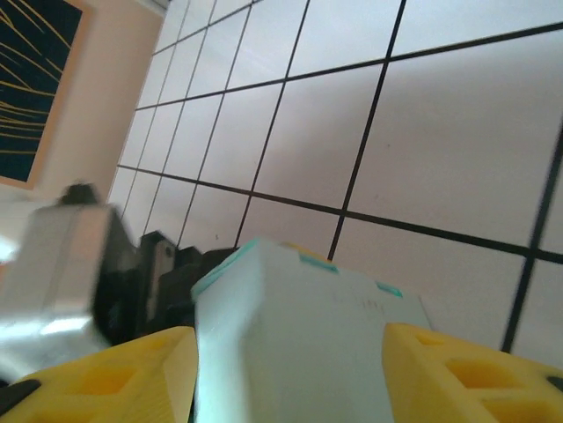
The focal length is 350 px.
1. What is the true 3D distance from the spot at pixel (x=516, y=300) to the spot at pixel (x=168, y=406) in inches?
My estimate is 5.4 inches.
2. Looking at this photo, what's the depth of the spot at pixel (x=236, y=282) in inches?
I'd estimate 4.4 inches.
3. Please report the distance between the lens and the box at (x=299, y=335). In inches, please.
The box at (x=299, y=335) sits about 4.1 inches away.
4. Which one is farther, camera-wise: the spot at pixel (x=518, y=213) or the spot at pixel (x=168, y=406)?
It would be the spot at pixel (x=518, y=213).
